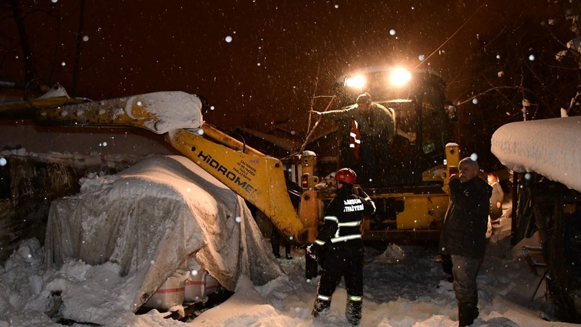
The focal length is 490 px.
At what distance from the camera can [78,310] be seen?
4.97 meters

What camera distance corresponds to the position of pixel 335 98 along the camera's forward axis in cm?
975

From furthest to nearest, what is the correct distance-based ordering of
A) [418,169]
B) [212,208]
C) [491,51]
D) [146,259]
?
[491,51] → [418,169] → [212,208] → [146,259]

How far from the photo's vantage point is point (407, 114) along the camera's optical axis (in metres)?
9.28

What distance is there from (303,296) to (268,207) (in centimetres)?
144

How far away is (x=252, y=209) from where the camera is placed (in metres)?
8.96

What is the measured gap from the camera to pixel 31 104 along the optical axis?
22.0ft

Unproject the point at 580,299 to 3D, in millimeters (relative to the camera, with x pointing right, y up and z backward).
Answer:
(3084, -1443, -5237)

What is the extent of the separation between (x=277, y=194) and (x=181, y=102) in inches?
77.1

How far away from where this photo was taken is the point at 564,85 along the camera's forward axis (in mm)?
22187

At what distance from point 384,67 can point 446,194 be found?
2.73 meters

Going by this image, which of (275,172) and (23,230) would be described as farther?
(275,172)

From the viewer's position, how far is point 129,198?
572cm

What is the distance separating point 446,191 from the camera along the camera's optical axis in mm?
7945

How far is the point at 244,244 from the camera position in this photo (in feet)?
23.2

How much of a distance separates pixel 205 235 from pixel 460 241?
290 cm

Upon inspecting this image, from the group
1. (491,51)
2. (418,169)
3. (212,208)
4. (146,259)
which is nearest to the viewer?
(146,259)

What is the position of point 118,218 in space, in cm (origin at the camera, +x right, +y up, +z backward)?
(-203, -64, -570)

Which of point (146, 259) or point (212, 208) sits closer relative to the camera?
point (146, 259)

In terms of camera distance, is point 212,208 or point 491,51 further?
point 491,51

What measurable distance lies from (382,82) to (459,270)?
188 inches

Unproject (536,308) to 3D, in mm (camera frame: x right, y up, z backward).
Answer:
(3003, -1775, -6002)

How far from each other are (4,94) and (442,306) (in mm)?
10908
